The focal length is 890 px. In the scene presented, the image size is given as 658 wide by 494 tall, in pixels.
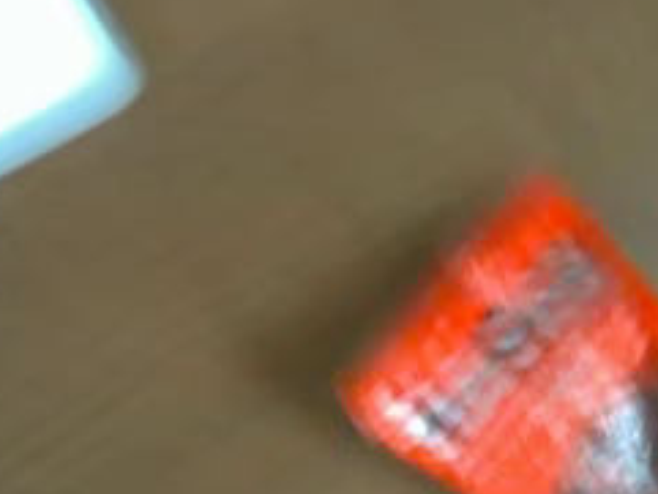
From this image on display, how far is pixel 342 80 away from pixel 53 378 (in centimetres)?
15.0

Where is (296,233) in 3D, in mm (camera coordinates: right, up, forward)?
(-10, 4, 340)

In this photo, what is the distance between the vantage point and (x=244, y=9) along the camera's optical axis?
35.6cm

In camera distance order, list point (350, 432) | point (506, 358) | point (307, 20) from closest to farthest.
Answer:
1. point (506, 358)
2. point (350, 432)
3. point (307, 20)

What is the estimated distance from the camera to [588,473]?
0.288m

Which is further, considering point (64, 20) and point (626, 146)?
point (626, 146)

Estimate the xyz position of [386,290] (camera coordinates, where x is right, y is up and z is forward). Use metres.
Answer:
(0.022, -0.017, 0.334)

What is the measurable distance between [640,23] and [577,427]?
168 mm

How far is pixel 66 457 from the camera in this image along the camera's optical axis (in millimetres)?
329

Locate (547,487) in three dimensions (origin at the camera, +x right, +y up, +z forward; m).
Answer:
(0.074, -0.082, 0.289)

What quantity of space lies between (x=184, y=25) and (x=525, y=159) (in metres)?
0.136

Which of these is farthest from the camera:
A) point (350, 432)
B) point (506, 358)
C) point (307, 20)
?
point (307, 20)

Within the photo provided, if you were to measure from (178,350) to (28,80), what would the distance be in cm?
10.1

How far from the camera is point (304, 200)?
34.2cm

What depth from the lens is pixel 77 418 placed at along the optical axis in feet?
1.086

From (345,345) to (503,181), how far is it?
0.087 m

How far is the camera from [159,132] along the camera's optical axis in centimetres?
34.8

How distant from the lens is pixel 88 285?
1.113 feet

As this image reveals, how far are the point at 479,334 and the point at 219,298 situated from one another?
97mm

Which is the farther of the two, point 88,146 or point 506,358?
point 88,146

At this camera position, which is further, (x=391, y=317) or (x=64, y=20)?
(x=391, y=317)

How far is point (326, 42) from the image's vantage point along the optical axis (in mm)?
352

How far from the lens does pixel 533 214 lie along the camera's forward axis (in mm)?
326
